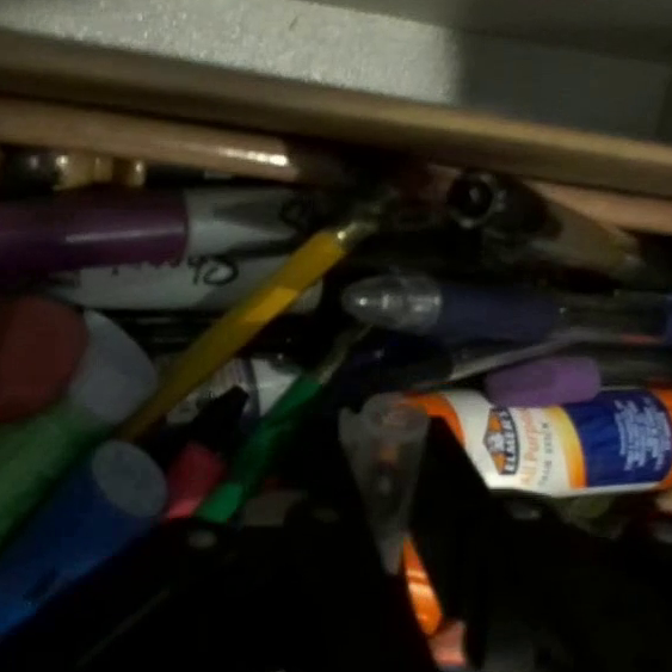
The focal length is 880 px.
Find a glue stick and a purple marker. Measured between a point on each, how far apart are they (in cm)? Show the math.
Glue stick: at (579, 433), depth ≈ 19.9 cm
Purple marker: at (42, 233), depth ≈ 14.6 cm
Gap across the image ≈ 11.8 cm
Depth gap = 19.9 − 14.6 = 5.3 cm
Straight-line distance = √(gap across the image² + depth gap²) = √(11.8² + 5.3²) = 12.9 cm
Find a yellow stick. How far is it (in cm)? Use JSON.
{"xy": [242, 322], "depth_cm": 15.9}
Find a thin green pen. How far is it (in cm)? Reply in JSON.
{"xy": [267, 447], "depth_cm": 16.2}
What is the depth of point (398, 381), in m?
0.178
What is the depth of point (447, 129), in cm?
12.5
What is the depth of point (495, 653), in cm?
11.7
